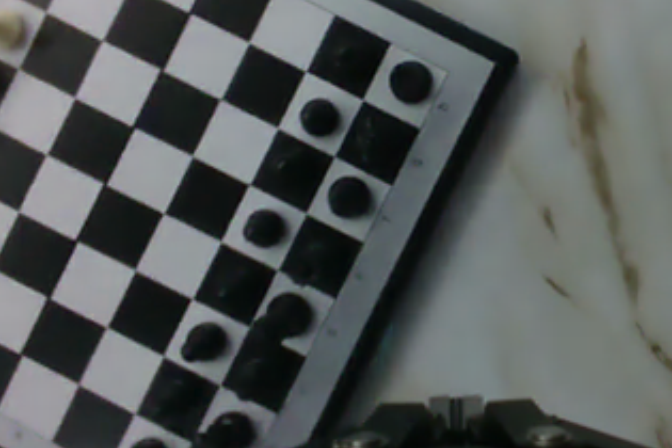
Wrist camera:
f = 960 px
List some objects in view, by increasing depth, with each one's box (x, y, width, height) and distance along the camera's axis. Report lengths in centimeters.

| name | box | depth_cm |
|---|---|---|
| black chess piece | [390, 60, 43, 45] | 33.4 |
| black chess piece | [301, 98, 40, 39] | 33.4 |
| black chess piece | [329, 177, 44, 43] | 33.5 |

